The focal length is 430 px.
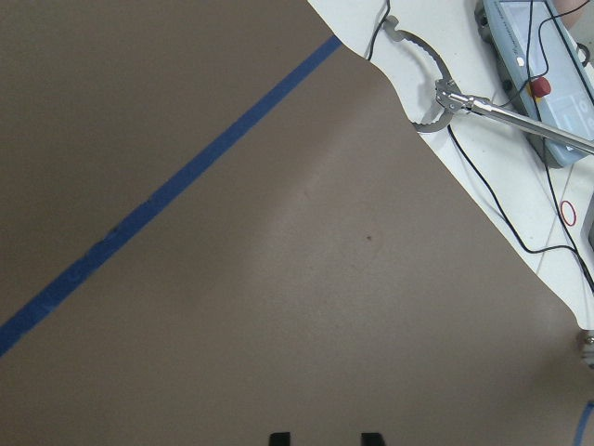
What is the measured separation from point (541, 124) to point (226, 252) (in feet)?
1.814

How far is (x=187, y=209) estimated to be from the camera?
0.819 feet

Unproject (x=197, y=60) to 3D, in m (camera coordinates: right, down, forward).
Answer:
(-0.064, -0.106, 0.278)

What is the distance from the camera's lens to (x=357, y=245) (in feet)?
1.009

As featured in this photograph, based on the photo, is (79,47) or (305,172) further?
(305,172)

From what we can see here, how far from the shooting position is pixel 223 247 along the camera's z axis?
0.255m

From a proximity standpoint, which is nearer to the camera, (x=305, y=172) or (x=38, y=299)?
(x=38, y=299)

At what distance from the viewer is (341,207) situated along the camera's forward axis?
0.308m

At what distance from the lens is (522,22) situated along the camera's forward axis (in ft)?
2.214

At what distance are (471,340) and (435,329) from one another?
0.129 feet

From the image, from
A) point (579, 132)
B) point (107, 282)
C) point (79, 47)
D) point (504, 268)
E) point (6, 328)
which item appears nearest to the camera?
point (6, 328)

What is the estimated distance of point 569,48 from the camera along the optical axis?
2.441 feet

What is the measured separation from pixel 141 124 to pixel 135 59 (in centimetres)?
4.2

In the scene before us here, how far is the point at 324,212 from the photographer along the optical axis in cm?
30.0

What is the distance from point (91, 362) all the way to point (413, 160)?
27.6 cm

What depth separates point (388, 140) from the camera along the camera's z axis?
0.351 metres

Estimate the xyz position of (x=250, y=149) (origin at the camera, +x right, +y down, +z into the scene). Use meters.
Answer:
(-0.031, -0.050, 0.281)

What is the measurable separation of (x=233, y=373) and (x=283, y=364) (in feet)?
0.105

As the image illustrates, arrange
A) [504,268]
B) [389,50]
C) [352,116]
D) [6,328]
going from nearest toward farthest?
[6,328] < [352,116] < [504,268] < [389,50]

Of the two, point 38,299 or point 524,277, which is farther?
point 524,277

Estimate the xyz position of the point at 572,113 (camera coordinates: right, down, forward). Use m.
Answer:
(0.443, -0.180, 0.693)

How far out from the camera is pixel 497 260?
0.384 metres

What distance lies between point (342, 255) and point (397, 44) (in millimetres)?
383
